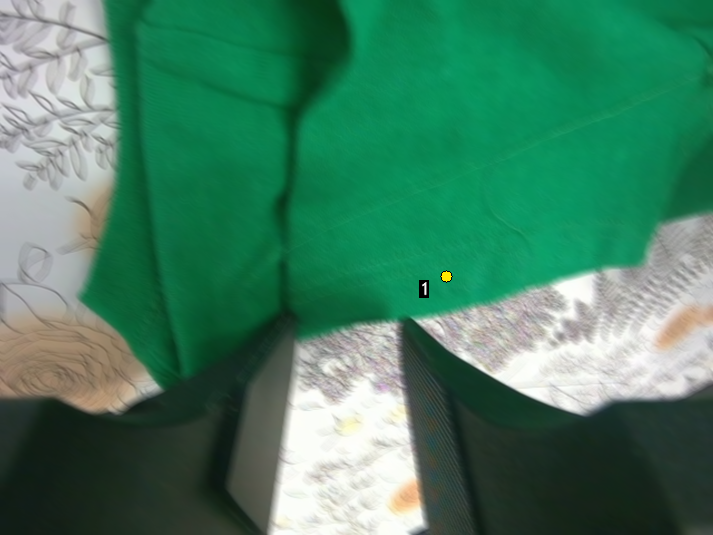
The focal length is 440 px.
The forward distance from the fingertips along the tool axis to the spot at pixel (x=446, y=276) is 1.6 centimetres.
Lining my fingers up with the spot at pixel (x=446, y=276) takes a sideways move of 3.6 centimetres right.
